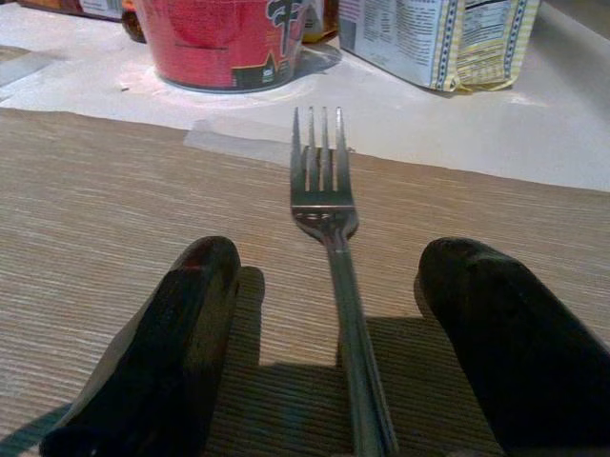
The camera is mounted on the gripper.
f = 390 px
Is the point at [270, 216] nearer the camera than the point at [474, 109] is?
Yep.
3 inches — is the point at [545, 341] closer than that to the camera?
Yep.
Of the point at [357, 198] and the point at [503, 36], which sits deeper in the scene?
The point at [503, 36] is further.
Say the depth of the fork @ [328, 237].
That's 5.4 inches.
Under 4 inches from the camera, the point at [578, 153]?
Nope.
